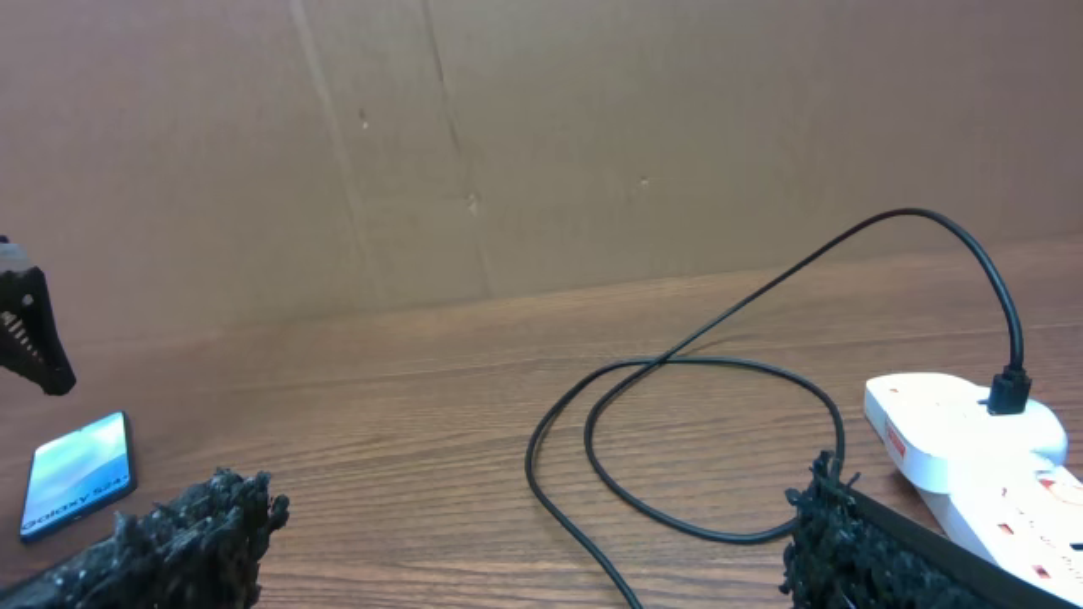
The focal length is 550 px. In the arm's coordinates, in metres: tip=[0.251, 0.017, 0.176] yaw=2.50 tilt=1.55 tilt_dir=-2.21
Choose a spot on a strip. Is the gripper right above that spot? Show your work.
Strip: at (967, 444)
Going straight down, the gripper lands: below the picture
Offset right in the picture ≈ 0.186 m
Offset up in the picture ≈ 0.138 m
Picture right, in the arm's axes = (cos(yaw), sin(yaw)) = (cos(2.50), sin(2.50)) = (-0.801, 0.598)
Picture up, in the arm's axes = (-sin(yaw), cos(yaw)) = (-0.598, -0.801)
Move = offset right × picture right + offset up × picture up = 0.186 × (-0.801, 0.598) + 0.138 × (-0.598, -0.801) = (-0.232, 0.001) m
Target = tip + move = (0.251, 0.017) + (-0.232, 0.001) = (0.019, 0.018) m
Length of the move = √((-0.232)² + 0.001²) = 0.232 m
Lined up (within 0.02 m)? 0.232 ≥ 0.02, so no
